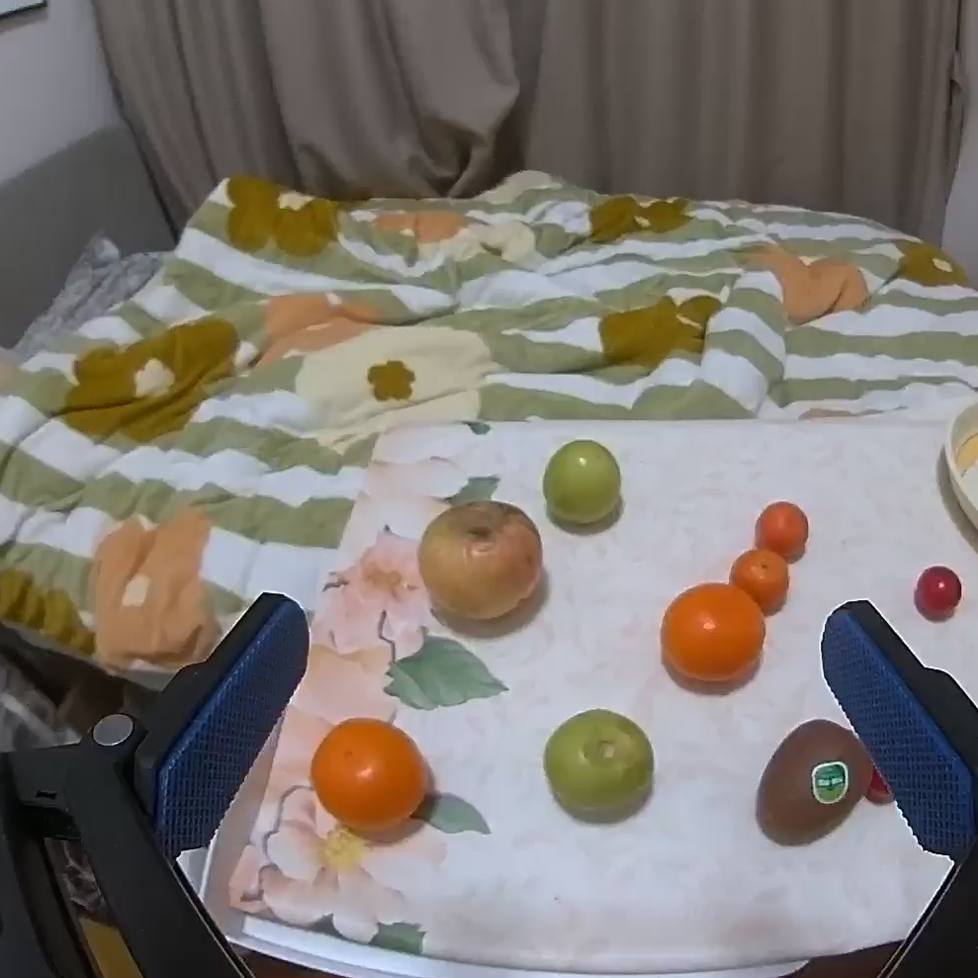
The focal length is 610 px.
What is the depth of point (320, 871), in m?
0.23
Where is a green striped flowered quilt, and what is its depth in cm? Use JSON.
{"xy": [425, 336], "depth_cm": 85.8}
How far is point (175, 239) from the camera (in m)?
1.39
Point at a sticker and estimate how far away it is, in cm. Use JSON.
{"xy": [816, 781], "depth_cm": 22.9}
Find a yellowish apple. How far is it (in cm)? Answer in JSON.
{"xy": [480, 559], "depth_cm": 32.1}
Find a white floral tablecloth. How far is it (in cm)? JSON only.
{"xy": [574, 860], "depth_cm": 24.3}
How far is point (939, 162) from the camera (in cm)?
121.6
